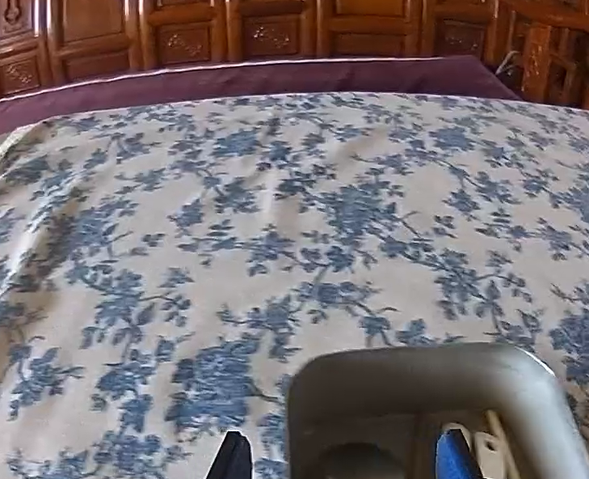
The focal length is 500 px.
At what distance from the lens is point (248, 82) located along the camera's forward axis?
1026 millimetres

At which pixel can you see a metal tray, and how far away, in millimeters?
[549,400], 195 millimeters

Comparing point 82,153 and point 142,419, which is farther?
point 82,153

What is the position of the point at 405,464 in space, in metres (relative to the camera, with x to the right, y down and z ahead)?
(0.053, 0.108, 0.218)

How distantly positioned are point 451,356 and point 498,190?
0.894 ft

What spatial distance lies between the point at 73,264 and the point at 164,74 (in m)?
0.900

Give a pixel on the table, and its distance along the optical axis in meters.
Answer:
[267, 222], 0.395 meters

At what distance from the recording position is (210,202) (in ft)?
1.388

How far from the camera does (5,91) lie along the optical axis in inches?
47.79

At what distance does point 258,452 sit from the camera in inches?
9.12

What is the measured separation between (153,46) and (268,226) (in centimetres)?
101.3

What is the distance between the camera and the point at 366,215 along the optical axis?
402 mm

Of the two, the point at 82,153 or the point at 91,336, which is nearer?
the point at 91,336

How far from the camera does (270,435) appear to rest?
0.786 feet

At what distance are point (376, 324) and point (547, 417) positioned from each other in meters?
0.127

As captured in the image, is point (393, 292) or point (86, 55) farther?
point (86, 55)

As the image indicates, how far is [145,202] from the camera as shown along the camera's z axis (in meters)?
0.431

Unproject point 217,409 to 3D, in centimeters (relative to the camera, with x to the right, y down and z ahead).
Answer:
(-4.3, 9.0, 25.4)

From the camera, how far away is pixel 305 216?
1.322 ft
